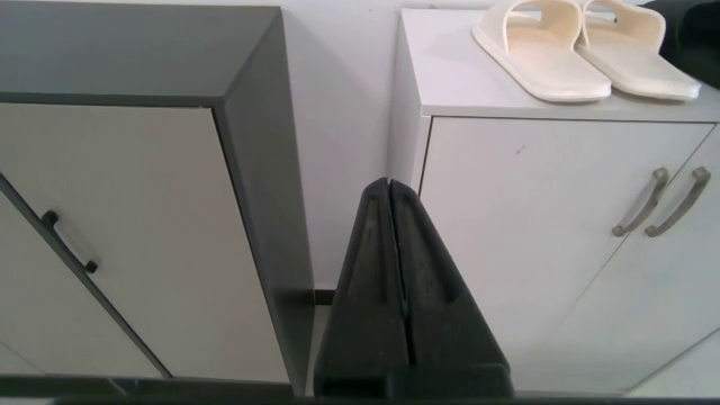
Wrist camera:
How much is the distance from the white cabinet at (450, 68) to the dark cabinet at (135, 56)? (in cm) Round it. 28
Work out which of the point at (64, 277) and the dark cabinet at (135, 56) is closer to the camera. dark cabinet at (135, 56)
Let me know whether the point at (190, 234) is farther from the camera than 75cm. No
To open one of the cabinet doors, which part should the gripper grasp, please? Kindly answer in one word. Handle
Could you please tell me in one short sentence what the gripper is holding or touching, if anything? The gripper's jaws are closed and don't appear to be holding anything.
Need to know the nearer one: the white cabinet at (450, 68) or the point at (401, 18). white cabinet at (450, 68)
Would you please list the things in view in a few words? Two cabinets, cream slippers, a dark object, black gripper
